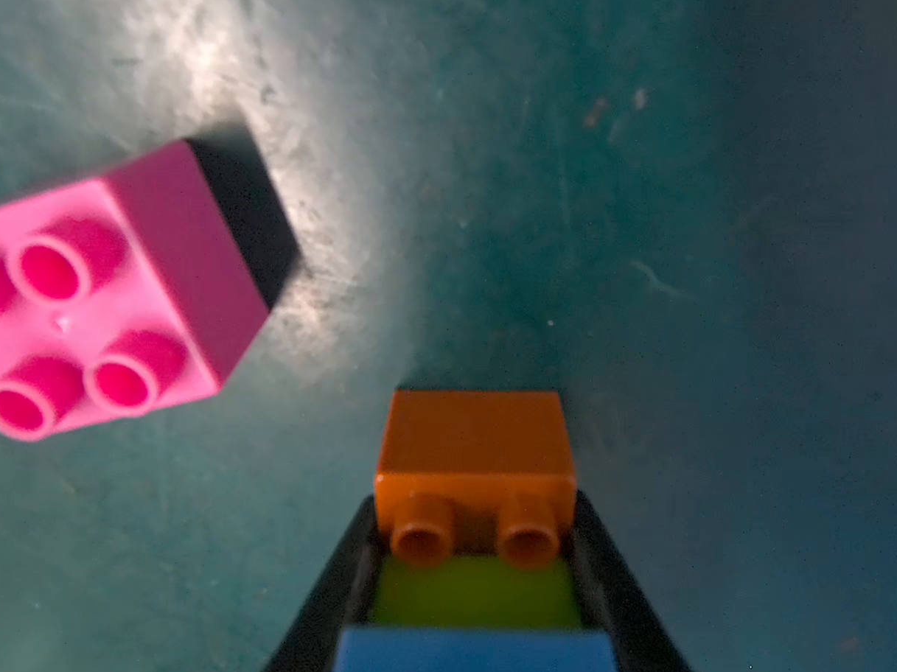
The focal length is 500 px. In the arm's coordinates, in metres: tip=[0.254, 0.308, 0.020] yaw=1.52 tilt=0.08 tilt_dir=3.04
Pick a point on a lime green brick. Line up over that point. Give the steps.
Lime green brick: pixel (476, 590)
Spot straight below the gripper: (483, 501)
Offset right in the picture ≈ -0.003 m
Offset up in the picture ≈ 0.016 m (as if seen from straight overhead; perspective puts the point's pixel below the landing spot)
Picture right, in the arm's axes = (cos(yaw), sin(yaw)) = (cos(1.52), sin(1.52)) = (0.051, 0.999)
Picture up, in the arm's axes = (-sin(yaw), cos(yaw)) = (-0.999, 0.051)
Move = offset right × picture right + offset up × picture up = -0.003 × (0.051, 0.999) + 0.016 × (-0.999, 0.051) = (-0.016, -0.002) m
Goal = tip + move = (0.254, 0.308) + (-0.016, -0.002) = (0.238, 0.306) m
Length of the move = √((-0.016)² + (-0.002)²) = 0.016 m
Lined up already (within 0.02 m)? 0.016 < 0.02, so yes
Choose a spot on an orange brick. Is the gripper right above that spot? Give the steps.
Orange brick: pixel (472, 446)
Spot straight below the gripper: (483, 501)
Offset right in the picture ≈ -0.003 m
Offset up in the picture ≈ 0.028 m
Picture right, in the arm's axes = (cos(yaw), sin(yaw)) = (cos(1.52), sin(1.52)) = (0.051, 0.999)
Picture up, in the arm's axes = (-sin(yaw), cos(yaw)) = (-0.999, 0.051)
Move = offset right × picture right + offset up × picture up = -0.003 × (0.051, 0.999) + 0.028 × (-0.999, 0.051) = (-0.028, -0.002) m
Goal = tip + move = (0.254, 0.308) + (-0.028, -0.002) = (0.226, 0.306) m
Length of the move = √((-0.028)² + (-0.002)²) = 0.028 m
Lined up (within 0.02 m)? 0.028 ≥ 0.02, so no
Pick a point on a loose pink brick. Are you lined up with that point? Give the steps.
Loose pink brick: pixel (87, 292)
Spot straight below the gripper: (483, 501)
Offset right in the picture ≈ -0.050 m
Offset up in the picture ≈ 0.057 m
Picture right, in the arm's axes = (cos(yaw), sin(yaw)) = (cos(1.52), sin(1.52)) = (0.051, 0.999)
Picture up, in the arm's axes = (-sin(yaw), cos(yaw)) = (-0.999, 0.051)
Move = offset right × picture right + offset up × picture up = -0.050 × (0.051, 0.999) + 0.057 × (-0.999, 0.051) = (-0.059, -0.047) m
Goal = tip + move = (0.254, 0.308) + (-0.059, -0.047) = (0.195, 0.261) m
Length of the move = √((-0.059)² + (-0.047)²) = 0.075 m
Lined up (within 0.02 m)? 0.075 ≥ 0.02, so no
